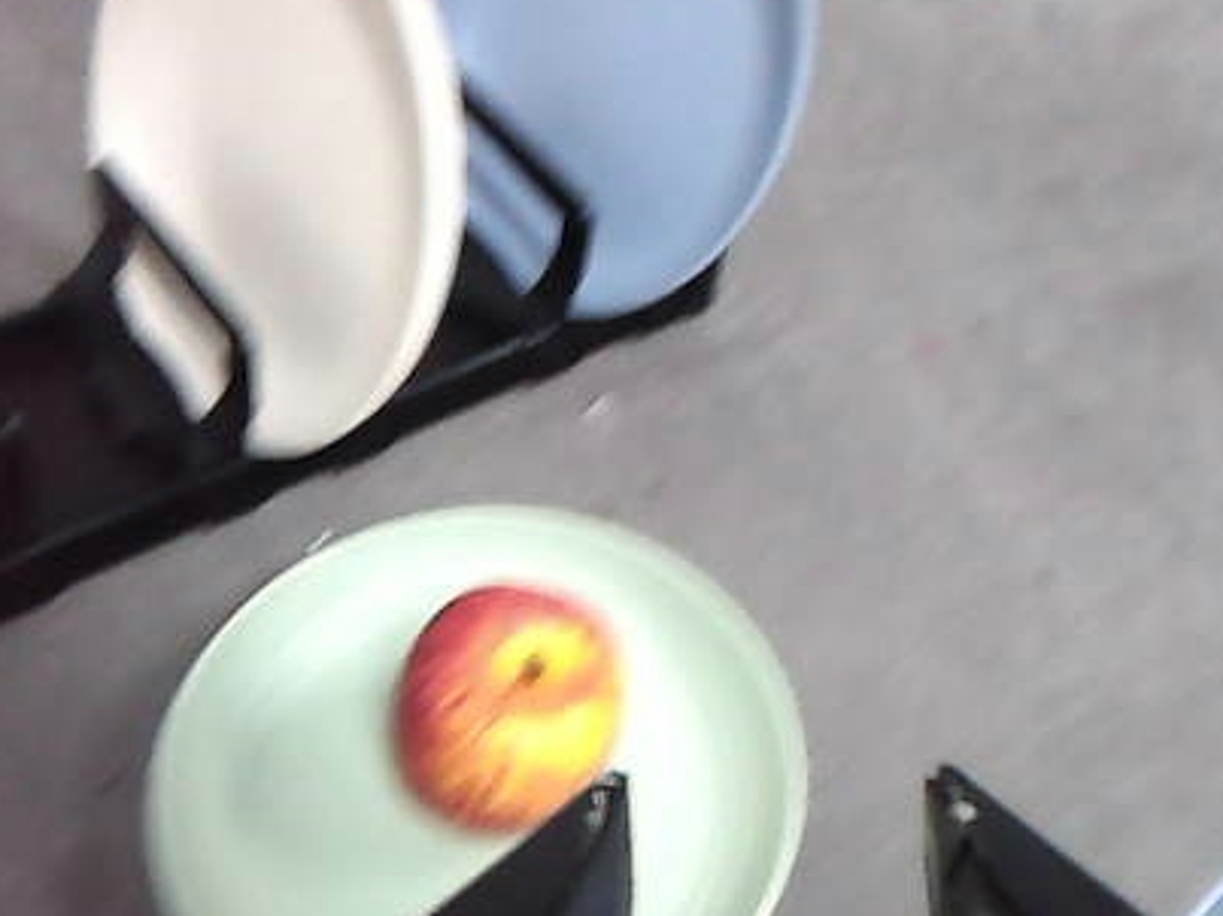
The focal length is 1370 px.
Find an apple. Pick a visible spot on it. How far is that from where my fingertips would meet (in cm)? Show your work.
Where the fingertips would meet: pixel (792, 869), depth ≈ 12.3 cm
Apple: pixel (508, 702), depth ≈ 40.6 cm
Ahead = object depth - fingertip depth = 40.6 - 12.3 = 28.3 cm
Right of the fingertips ≈ -8.2 cm
Down from the fingertips ≈ 1.9 cm
Total distance = √(ahead² + right² + down²) = √(28.3² + (-8.2)² + 1.9²) = 29.5 cm
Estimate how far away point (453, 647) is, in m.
0.41
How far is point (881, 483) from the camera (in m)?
0.59
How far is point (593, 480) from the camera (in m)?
0.55
